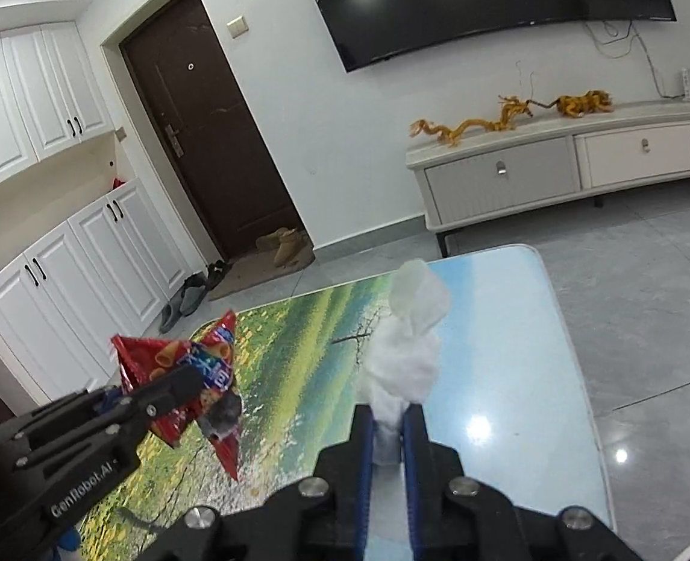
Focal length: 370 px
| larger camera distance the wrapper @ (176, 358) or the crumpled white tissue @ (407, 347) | the wrapper |
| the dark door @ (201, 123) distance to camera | 85.9 in |
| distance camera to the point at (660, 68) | 39.8 in |
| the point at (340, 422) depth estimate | 12.5 in |
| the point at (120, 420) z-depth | 5.1 in |
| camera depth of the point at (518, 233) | 53.6 in |
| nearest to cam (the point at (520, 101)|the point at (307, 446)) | the point at (307, 446) |
